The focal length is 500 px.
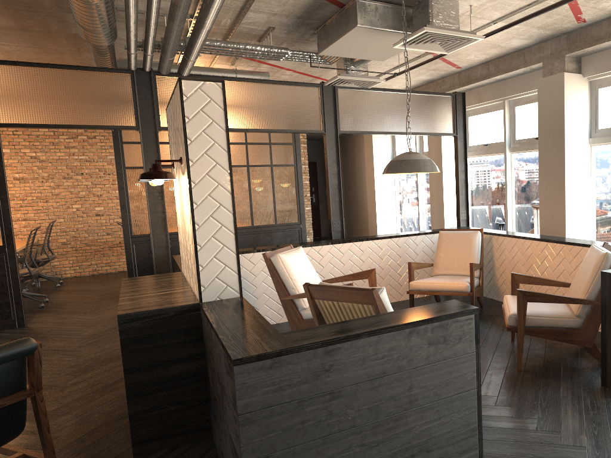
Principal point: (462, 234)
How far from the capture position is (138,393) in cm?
278

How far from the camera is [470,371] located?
2.58 m

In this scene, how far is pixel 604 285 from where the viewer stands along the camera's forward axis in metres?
3.41

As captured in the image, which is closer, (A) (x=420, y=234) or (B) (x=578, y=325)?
(B) (x=578, y=325)

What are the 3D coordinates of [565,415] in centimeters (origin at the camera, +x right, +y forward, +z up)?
(65, 310, -113)

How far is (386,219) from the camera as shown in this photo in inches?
422

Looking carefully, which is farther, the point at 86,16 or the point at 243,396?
the point at 86,16

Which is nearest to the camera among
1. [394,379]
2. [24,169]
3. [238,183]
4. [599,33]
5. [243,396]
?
[243,396]

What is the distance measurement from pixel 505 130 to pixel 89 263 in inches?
305

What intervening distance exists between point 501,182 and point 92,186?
287 inches

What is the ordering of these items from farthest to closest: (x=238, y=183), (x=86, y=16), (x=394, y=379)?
(x=238, y=183)
(x=86, y=16)
(x=394, y=379)

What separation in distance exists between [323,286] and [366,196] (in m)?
9.08

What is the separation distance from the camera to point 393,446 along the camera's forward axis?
2.36 m

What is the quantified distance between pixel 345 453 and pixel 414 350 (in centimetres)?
54

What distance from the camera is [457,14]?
4.39 metres

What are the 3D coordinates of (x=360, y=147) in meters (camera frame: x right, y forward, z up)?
(-2.47, 11.87, 2.07)

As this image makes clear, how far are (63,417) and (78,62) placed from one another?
489 cm

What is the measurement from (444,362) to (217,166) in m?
1.76

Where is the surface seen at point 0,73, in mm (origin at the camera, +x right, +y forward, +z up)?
(-4276, 4582, 1487)

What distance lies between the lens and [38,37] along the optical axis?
5149 millimetres

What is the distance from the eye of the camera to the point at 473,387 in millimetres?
2601

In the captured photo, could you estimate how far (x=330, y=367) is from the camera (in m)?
2.16

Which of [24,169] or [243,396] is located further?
[24,169]
